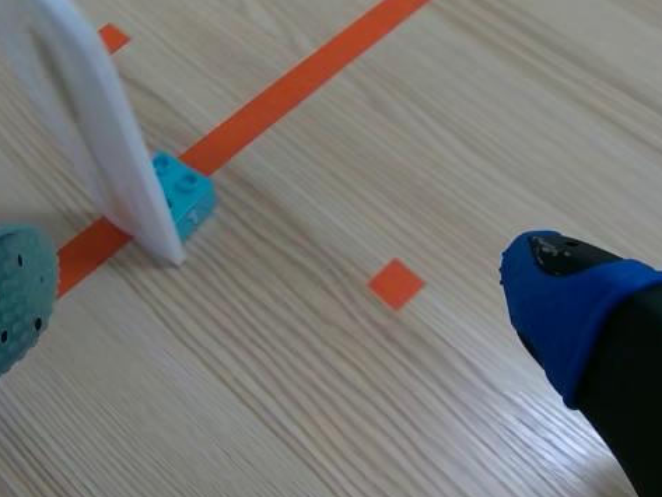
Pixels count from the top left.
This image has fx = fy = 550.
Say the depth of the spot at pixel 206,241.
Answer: roughly 262 millimeters
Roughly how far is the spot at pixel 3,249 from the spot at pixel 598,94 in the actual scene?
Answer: roughly 313 millimeters
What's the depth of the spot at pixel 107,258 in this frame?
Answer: roughly 257 millimeters
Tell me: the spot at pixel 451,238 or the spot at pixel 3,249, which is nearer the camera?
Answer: the spot at pixel 3,249
